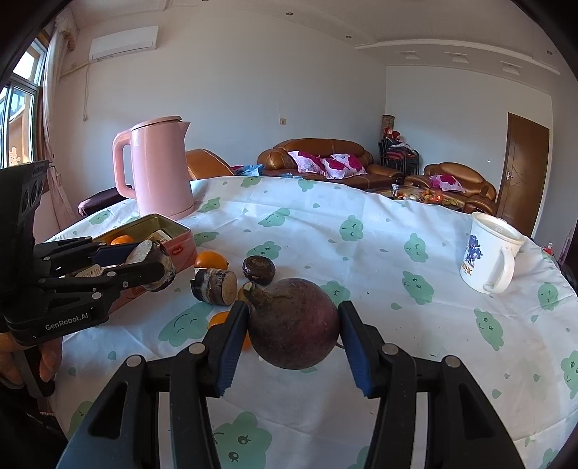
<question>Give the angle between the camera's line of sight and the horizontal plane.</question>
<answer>~27 degrees</answer>
